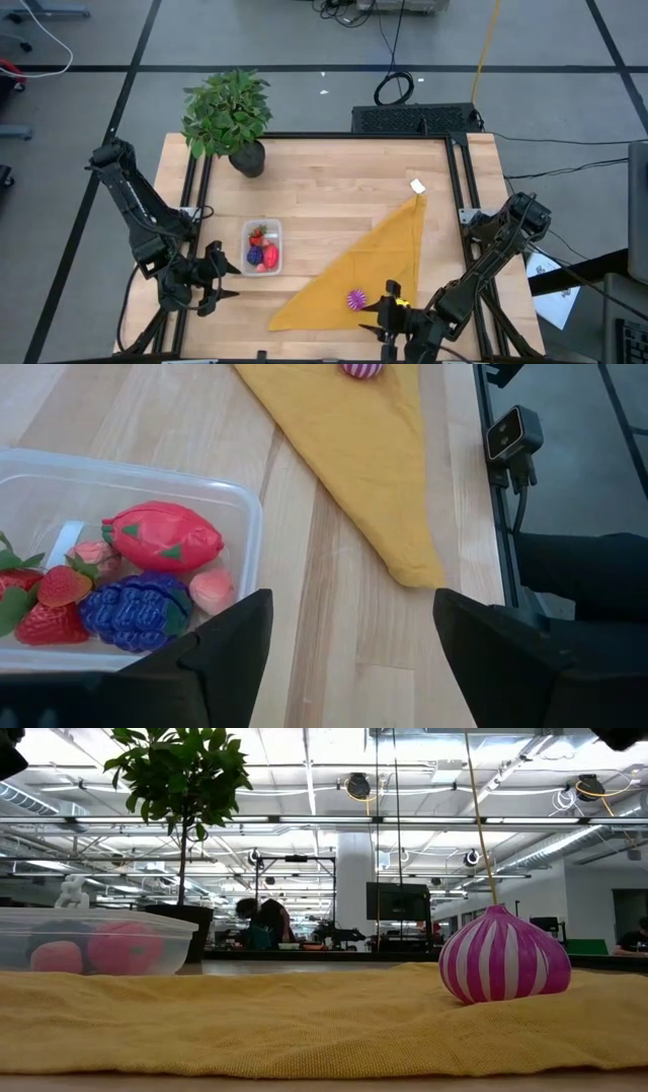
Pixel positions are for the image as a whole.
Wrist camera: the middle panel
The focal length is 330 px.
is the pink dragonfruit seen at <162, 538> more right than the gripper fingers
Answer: No.
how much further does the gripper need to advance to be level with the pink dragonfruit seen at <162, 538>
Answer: 0.092 meters.
